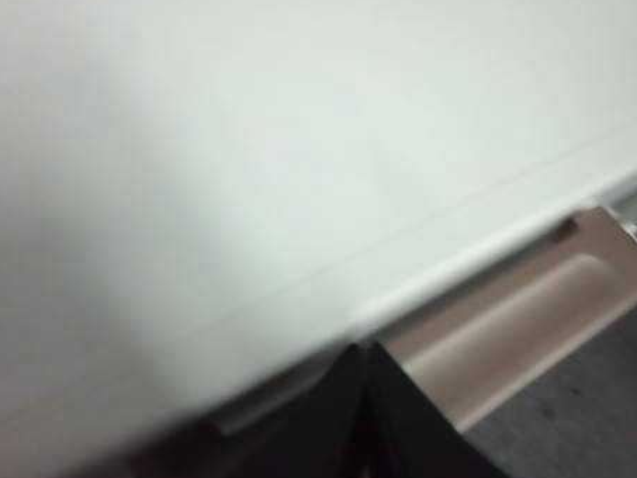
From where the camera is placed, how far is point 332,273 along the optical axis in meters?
0.129

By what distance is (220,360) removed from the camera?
0.117m

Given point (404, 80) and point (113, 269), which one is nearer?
point (113, 269)

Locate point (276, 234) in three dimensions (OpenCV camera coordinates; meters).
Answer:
(-0.008, -0.001, 0.130)

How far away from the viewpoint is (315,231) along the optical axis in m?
0.132

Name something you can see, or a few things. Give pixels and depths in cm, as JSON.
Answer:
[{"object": "handle", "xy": [537, 305], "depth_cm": 15.0}]

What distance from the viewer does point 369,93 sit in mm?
153

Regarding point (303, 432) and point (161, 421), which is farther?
point (161, 421)

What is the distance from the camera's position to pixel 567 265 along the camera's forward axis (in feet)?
0.518

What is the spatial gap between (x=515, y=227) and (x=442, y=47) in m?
0.055

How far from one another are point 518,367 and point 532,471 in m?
0.226

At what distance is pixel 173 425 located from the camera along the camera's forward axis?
4.48 inches

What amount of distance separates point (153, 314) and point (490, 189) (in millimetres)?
80

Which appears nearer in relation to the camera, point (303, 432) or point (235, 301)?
point (303, 432)

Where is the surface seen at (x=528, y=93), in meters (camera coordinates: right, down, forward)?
(0.056, -0.039, 0.167)

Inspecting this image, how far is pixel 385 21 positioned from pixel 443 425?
11.5 centimetres

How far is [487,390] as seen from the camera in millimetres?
136

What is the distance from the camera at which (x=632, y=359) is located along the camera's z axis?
385 mm
